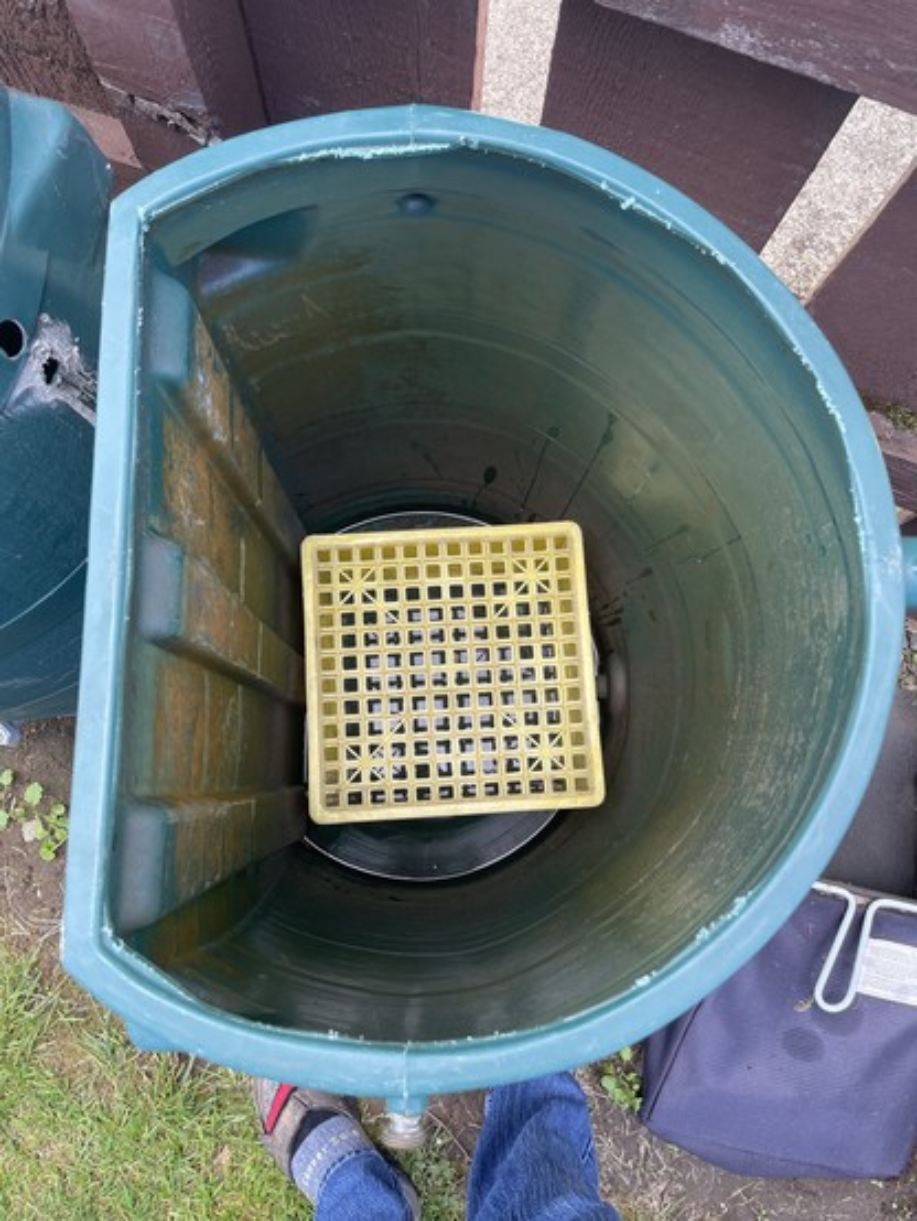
The plastic barrel lip at (109, 627) is roughly 0.60 m across.
Width-wise, the yellow plastic crate at (448, 673) comes in at 0.26 m.
Looking at the jeans at (501, 1167) and the plastic barrel lip at (109, 627), the one further back is the jeans.
